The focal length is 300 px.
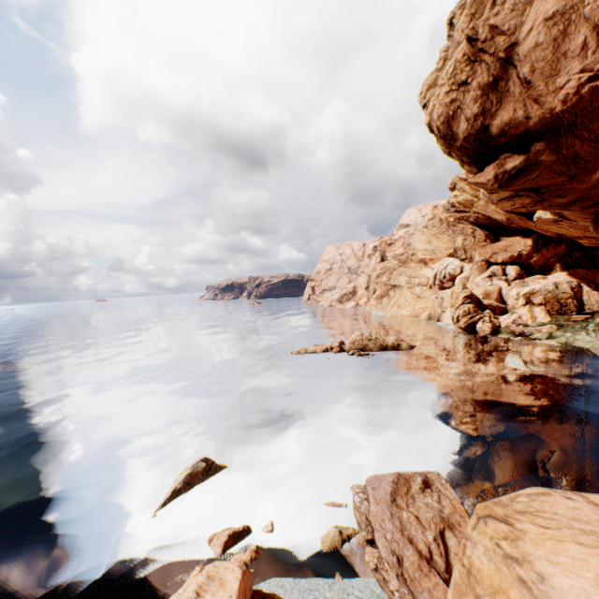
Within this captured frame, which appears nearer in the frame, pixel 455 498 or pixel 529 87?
pixel 455 498

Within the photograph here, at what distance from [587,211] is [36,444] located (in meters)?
48.8

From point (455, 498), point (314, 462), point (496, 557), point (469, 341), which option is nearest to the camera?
point (496, 557)

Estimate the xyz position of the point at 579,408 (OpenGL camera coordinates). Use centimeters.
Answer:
(2031, -790, -2170)

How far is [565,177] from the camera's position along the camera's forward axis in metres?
23.3

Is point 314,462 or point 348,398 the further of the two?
point 348,398

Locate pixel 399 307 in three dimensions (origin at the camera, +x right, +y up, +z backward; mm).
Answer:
(25460, -2032, -76500)

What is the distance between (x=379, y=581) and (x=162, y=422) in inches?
750

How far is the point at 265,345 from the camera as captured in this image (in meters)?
49.6

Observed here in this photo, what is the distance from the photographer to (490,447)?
17.6 metres

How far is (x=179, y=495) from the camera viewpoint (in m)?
15.0

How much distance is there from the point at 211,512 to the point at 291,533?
3.97 metres

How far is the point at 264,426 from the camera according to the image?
71.6ft

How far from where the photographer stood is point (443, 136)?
27.4 meters

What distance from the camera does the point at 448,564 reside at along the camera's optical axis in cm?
1000

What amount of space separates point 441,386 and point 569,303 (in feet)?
112

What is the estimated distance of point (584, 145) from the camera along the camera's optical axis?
20.8m

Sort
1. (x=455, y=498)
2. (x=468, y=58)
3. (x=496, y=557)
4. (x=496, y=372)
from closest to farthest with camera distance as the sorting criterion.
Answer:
1. (x=496, y=557)
2. (x=455, y=498)
3. (x=468, y=58)
4. (x=496, y=372)

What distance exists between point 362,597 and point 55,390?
120ft

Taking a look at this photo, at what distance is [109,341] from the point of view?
63438 millimetres

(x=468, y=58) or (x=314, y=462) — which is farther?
(x=468, y=58)

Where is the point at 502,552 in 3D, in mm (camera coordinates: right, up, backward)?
(1944, -2429, -2873)

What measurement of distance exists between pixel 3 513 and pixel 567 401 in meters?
36.1
